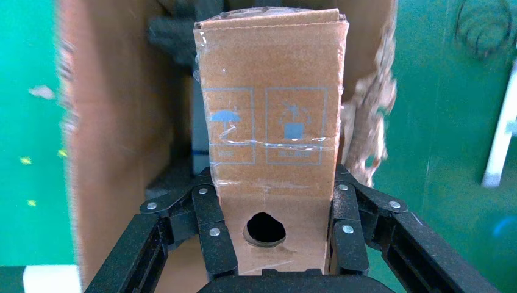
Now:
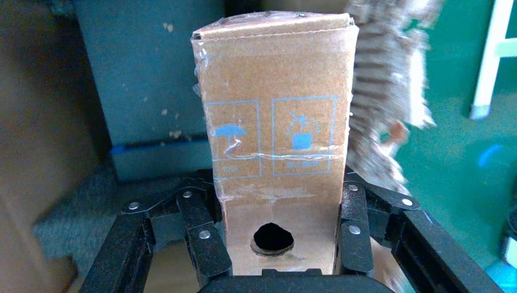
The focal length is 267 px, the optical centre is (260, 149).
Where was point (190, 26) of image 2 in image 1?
hidden
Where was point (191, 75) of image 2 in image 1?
hidden
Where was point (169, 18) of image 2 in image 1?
hidden
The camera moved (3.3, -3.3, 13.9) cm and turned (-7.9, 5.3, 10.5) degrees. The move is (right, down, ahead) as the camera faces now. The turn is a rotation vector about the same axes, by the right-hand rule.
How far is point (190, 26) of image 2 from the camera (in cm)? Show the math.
Match in image 1: hidden, so can't triangulate
Depth ≈ 31.4 cm
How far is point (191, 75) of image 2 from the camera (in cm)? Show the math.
Match in image 1: hidden, so can't triangulate
Depth ≈ 33.4 cm
